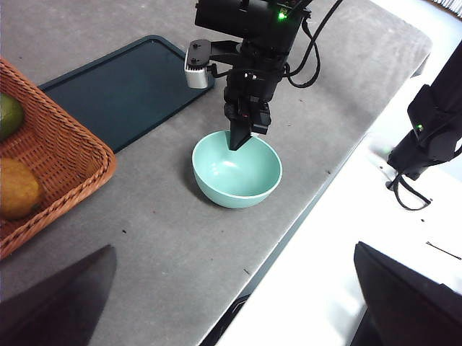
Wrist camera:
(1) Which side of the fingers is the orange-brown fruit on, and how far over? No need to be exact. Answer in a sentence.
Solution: The left/right displacement of the orange-brown fruit relative to the tool tip is 9 inches to the left.
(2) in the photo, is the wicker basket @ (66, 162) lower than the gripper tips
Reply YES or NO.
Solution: NO.
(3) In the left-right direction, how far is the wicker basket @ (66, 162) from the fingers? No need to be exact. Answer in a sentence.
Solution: Measured left/right from the fingertips, the wicker basket sits 9 inches to the left.
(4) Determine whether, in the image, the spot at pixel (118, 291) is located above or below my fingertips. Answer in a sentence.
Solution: In the image, the spot at pixel (118, 291) is below the fingertips.
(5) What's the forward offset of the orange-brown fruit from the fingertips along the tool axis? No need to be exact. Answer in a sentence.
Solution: The axial distance from the jaws to the orange-brown fruit is 8 inches.
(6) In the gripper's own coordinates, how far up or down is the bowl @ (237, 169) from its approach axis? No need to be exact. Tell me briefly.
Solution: Move 4 inches down.
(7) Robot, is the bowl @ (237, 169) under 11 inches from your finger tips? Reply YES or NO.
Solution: NO
